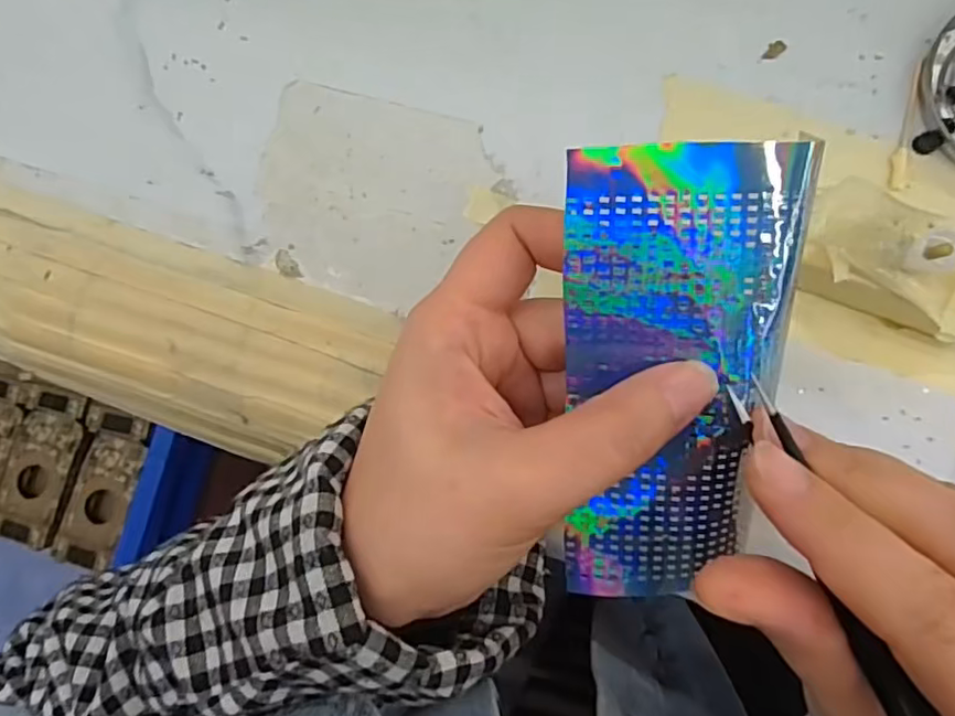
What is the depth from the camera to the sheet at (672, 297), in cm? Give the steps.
Edge pixels: (684, 142), (684, 593)
Actual size across the line of sight ~ 12.1 cm
Apparent size = 593 - 142 = 451 px
Focal length ~ 660 px
Distance from the camera = focal length * actual size / apparent size = 660 * 12.1 / 451 = 17.7 cm
